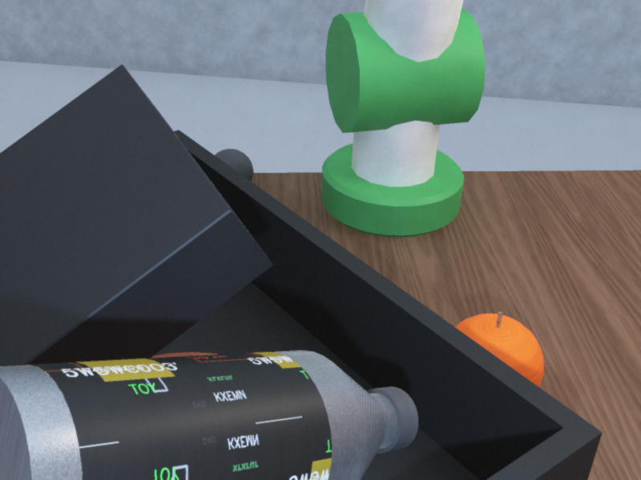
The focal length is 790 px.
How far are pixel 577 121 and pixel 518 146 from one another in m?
0.342

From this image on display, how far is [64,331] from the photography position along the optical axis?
1.122 feet

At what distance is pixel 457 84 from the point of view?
595mm

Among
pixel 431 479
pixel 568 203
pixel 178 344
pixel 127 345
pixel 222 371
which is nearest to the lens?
pixel 222 371

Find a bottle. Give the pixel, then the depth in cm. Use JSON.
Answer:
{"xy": [197, 419], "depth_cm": 26.2}

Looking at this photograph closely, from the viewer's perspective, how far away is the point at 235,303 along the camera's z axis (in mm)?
555

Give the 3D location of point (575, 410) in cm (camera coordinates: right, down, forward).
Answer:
(15.5, 10.3, 48.0)

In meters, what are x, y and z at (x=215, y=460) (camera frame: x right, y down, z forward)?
(-0.035, 0.073, 0.261)

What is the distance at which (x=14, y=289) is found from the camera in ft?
1.227

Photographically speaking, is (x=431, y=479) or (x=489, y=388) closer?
(x=489, y=388)

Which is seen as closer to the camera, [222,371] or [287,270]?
[222,371]

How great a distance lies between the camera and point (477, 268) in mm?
608

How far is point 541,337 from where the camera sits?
1.768ft

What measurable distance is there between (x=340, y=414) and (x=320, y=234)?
0.205m

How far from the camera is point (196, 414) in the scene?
0.862 ft

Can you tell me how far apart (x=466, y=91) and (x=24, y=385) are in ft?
1.457

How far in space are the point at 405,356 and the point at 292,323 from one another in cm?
11.3

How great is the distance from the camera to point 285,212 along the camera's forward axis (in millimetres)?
522
